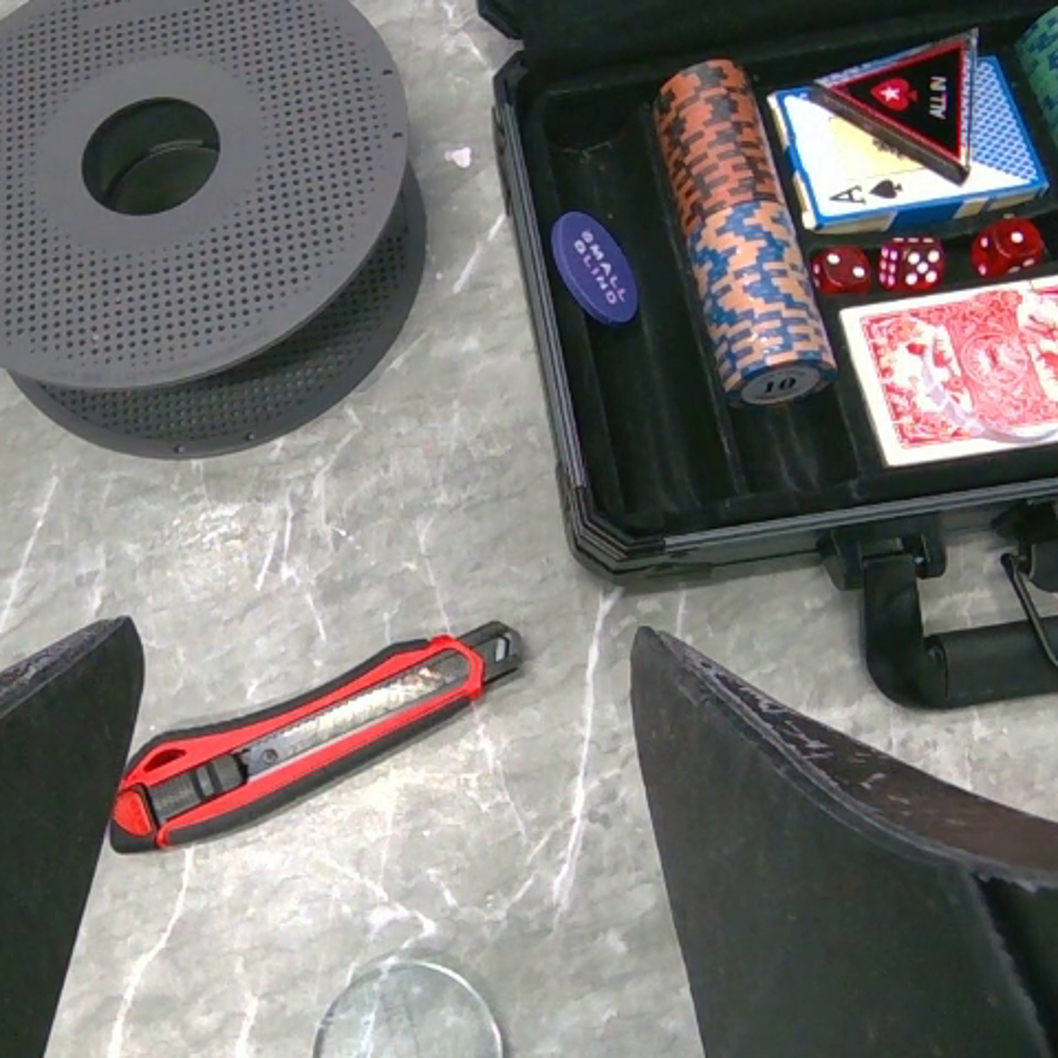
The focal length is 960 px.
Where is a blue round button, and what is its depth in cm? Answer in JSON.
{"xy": [594, 265], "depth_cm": 36.6}
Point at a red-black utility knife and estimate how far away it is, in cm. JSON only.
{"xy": [316, 719], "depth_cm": 34.2}
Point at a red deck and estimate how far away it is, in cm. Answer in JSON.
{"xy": [988, 366], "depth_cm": 34.0}
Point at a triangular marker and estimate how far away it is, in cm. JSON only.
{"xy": [909, 100], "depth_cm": 37.1}
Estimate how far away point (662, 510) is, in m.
0.353
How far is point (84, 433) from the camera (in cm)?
39.9
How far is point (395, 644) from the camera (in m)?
0.352
